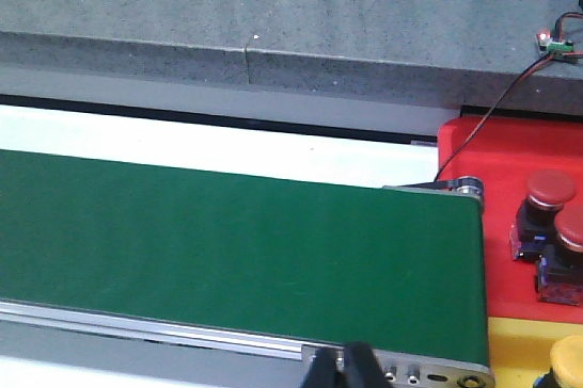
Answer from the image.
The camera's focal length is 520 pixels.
**Find the true width of the red button seen at (551, 187).**
3.5cm

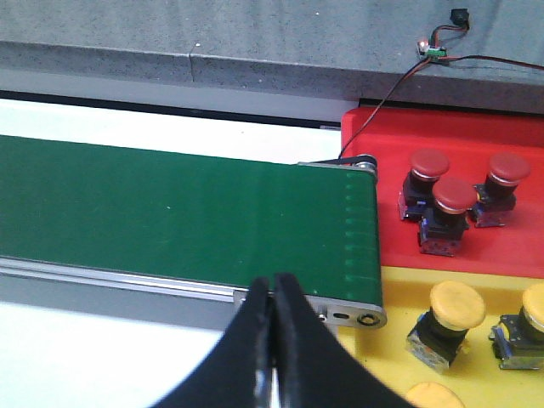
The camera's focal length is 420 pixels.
**Find the true width of the yellow cap seen at (457, 306).**
3.6cm

